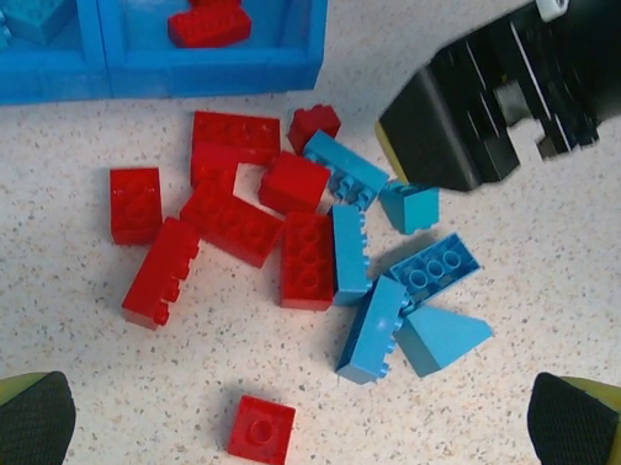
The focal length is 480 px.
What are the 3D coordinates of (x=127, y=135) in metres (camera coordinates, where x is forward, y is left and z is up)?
(0.353, 0.137, 0.072)

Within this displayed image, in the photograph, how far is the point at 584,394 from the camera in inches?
3.14

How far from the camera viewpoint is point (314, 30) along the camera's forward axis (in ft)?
1.113

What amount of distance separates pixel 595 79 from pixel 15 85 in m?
0.332

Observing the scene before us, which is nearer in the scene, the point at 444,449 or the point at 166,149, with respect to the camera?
the point at 444,449

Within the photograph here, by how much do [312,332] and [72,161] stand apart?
20.7cm

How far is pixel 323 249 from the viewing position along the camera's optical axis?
1.063ft

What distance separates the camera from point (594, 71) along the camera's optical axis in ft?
0.618

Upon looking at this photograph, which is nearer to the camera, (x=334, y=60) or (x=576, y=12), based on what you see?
(x=576, y=12)

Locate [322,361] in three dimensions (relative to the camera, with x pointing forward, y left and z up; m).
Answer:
(0.312, -0.007, -0.083)

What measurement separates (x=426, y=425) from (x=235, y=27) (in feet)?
1.100

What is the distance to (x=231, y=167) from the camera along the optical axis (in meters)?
0.327

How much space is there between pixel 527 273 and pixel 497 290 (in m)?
0.034

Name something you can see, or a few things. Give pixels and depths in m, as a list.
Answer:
- legos (307, 256): 0.320 m
- bin (208, 71): 0.338 m
- desk (590, 299): 0.382 m

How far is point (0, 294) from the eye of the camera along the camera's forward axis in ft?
0.933

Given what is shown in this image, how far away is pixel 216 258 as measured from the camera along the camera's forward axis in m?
0.326

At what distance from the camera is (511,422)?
324mm

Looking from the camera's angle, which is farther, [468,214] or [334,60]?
[334,60]
